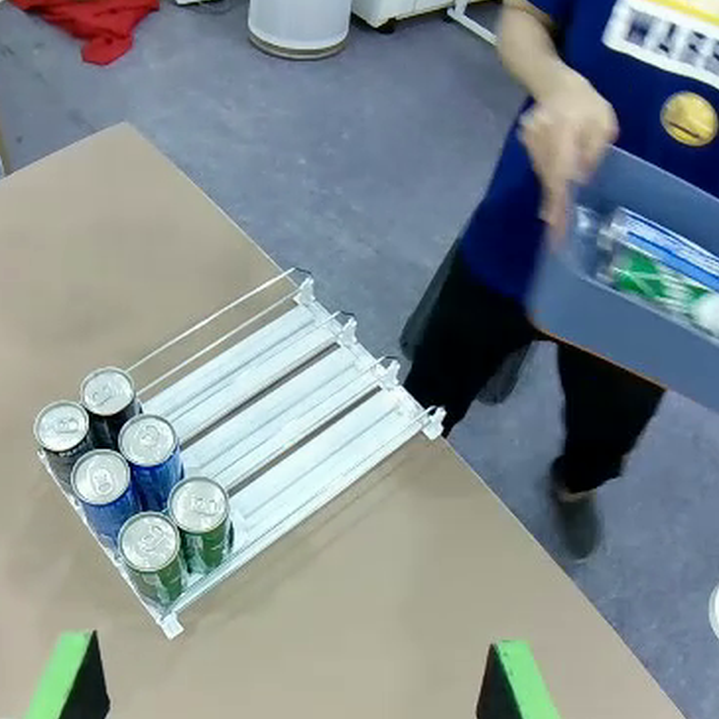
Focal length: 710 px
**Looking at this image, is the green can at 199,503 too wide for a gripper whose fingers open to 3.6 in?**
No

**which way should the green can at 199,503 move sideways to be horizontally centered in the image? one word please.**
right

